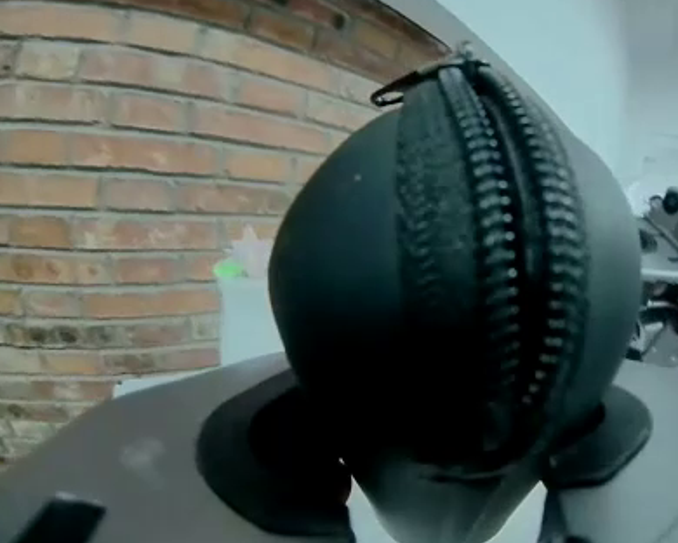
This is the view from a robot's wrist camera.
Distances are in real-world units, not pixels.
> Give an estimate of the distance between pixel <207, 241> and pixel <272, 103>.
I get 250 mm.
> Give an estimate of the distance between pixel <591, 40> and pixel <425, 39>.
I get 1076 mm.
> Give an estimate of the distance between pixel <259, 274> and pixel <607, 120>.
I get 2031 mm.
> Between pixel <591, 40> and pixel <282, 14>, which is nearer the lens?
It looks like pixel <282, 14> is nearer.
